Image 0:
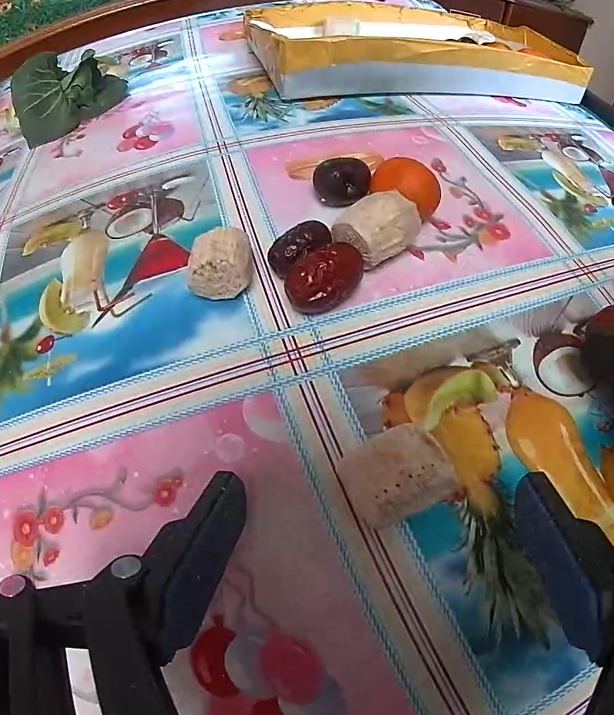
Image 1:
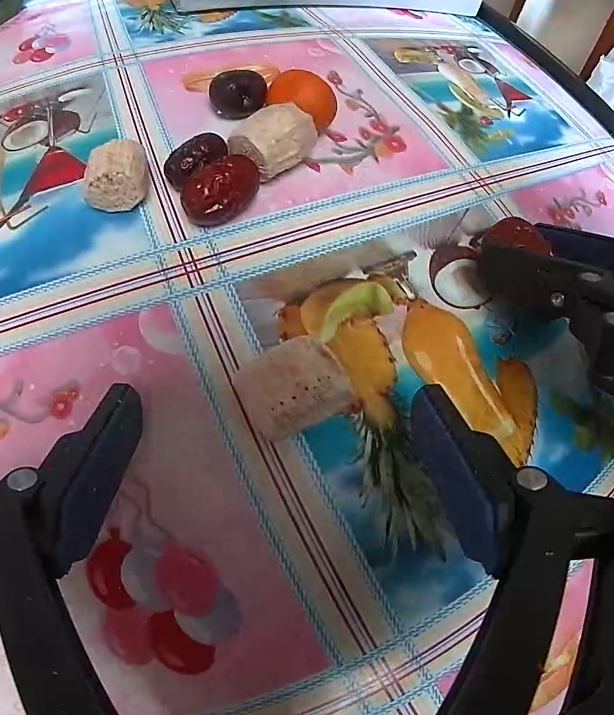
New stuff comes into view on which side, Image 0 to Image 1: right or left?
right
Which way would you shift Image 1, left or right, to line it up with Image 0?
right
